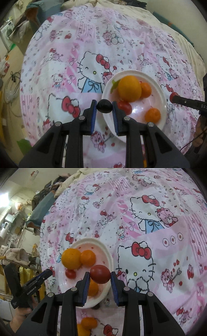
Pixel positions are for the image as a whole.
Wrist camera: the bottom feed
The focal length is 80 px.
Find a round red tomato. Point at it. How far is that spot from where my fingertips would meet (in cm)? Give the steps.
Where the fingertips would meet: pixel (101, 276), depth ~ 12.9 cm
Round red tomato: pixel (100, 276), depth ~ 11.4 cm
Ahead = object depth - fingertip depth = 11.4 - 12.9 = -1.5 cm
Right of the fingertips ~ -0.1 cm
Down from the fingertips ~ -0.4 cm
Total distance = sqrt(ahead**2 + right**2 + down**2) = sqrt((-1.5)**2 + (-0.1)**2 + (-0.4)**2) = 1.6 cm
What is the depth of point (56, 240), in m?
0.342
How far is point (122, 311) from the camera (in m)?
0.138
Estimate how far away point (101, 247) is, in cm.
20.1
